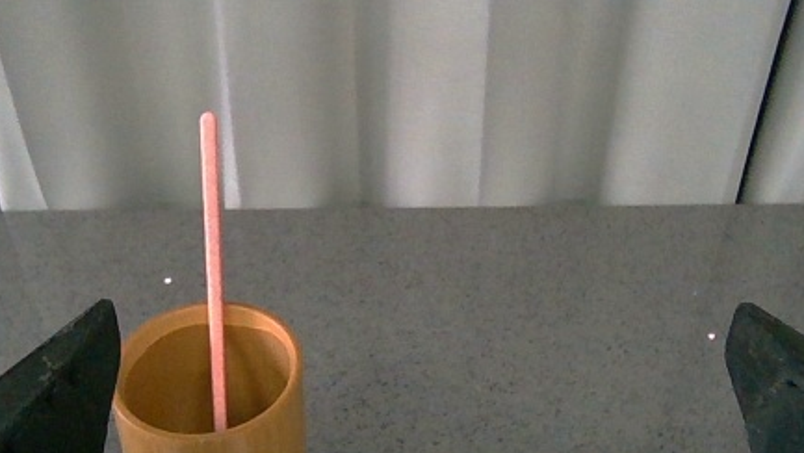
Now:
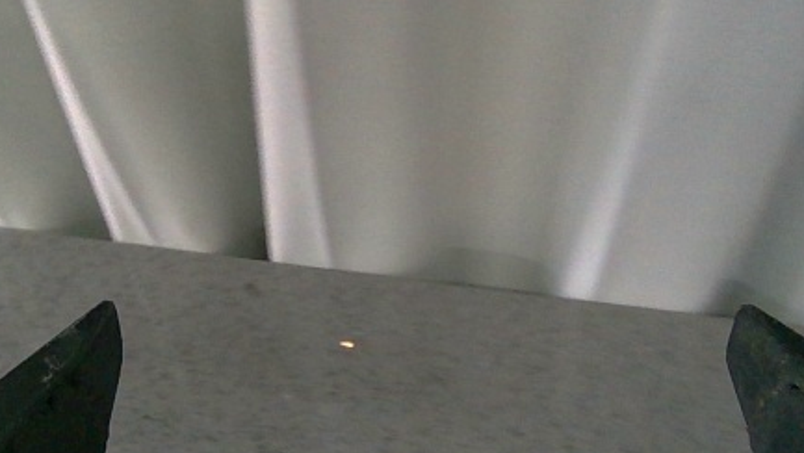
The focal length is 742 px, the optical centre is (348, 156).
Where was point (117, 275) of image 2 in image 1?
out of view
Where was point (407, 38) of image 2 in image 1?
[66, 0]
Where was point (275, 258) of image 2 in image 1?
[3, 207]
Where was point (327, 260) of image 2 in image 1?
[43, 201]
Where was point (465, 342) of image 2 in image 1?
[142, 238]
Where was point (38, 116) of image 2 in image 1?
out of view
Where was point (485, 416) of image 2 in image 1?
[148, 275]
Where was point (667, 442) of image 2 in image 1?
[276, 273]
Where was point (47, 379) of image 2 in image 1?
on the gripper
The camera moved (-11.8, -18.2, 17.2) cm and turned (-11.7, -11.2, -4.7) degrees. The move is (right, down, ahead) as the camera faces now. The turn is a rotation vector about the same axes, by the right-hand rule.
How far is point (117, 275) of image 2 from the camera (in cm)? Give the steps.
In image 1: out of view, so can't triangulate
Depth by eye ~ 51.3 cm
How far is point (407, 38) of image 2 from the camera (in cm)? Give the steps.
In image 1: (66, 0)
Lens distortion: small
Corrected for the turn = (66, 0) rotated by (11.7, 11.2, 4.7) degrees = (229, -173)
Shift in y = -173 - 38 = -211 px
Pixels from centre = -173 - 156 = -329 px
Depth = (focal length * move down - pixels from centre * move ahead) / shift = (742 * (-18.2) - (-329) * 17.2) / (-211) = (-13504.4 - (-5658.8)) / (-211) = -7845.6 / (-211) = 37.2 cm
